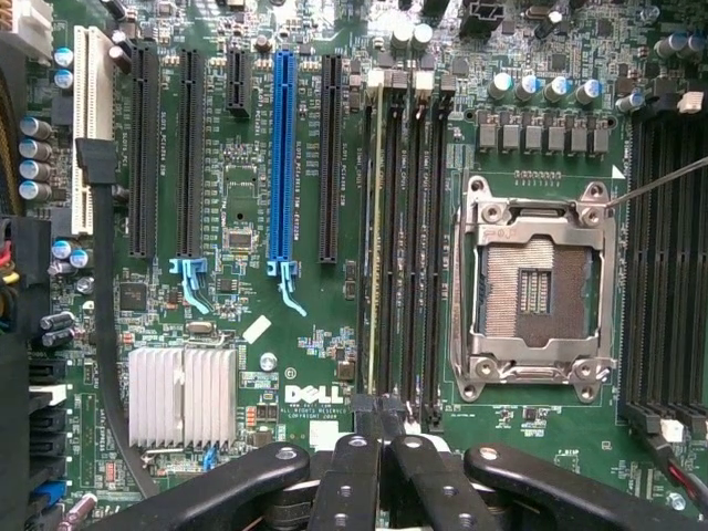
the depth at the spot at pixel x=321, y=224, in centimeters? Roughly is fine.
19 cm.
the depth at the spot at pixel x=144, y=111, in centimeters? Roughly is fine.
19 cm.
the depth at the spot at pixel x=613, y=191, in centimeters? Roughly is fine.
20 cm.
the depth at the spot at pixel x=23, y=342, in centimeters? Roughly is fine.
17 cm.
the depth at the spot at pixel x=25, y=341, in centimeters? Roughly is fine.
18 cm.
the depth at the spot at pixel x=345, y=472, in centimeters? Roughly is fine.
9 cm.
